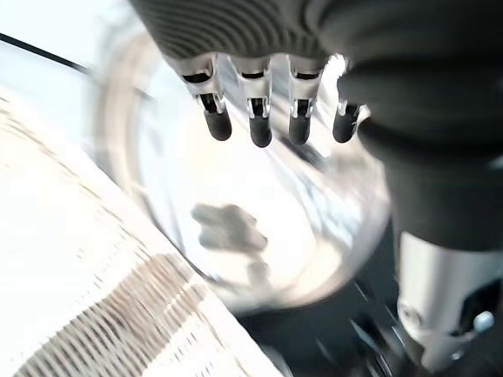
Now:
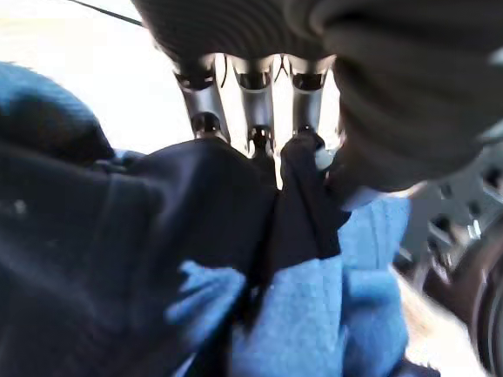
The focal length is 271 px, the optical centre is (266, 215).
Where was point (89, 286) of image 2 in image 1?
out of view
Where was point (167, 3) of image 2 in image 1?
on the gripper
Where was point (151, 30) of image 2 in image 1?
on the gripper
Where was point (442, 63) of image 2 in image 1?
on the gripper
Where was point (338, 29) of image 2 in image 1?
on the gripper
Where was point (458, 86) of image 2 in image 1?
on the gripper
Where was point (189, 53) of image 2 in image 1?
on the gripper
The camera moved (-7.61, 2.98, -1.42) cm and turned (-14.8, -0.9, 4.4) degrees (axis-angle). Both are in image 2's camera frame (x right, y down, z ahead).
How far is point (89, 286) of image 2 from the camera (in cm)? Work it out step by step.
Match in image 1: out of view, so can't triangulate
Depth by eye ≈ 6.7 cm
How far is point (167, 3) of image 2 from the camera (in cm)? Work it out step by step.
Match in image 1: it moves with the camera, so can't triangulate
Depth by eye ≈ 6.2 cm
